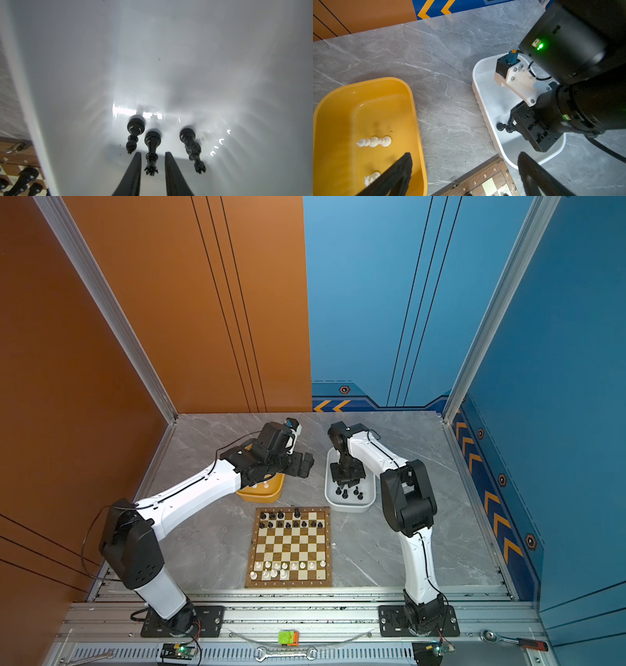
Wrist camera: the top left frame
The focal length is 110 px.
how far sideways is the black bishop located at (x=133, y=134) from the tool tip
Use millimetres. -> 19mm to the left.
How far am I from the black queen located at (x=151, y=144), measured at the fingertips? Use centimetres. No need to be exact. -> 3cm.
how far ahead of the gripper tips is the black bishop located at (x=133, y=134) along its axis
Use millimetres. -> 24mm.
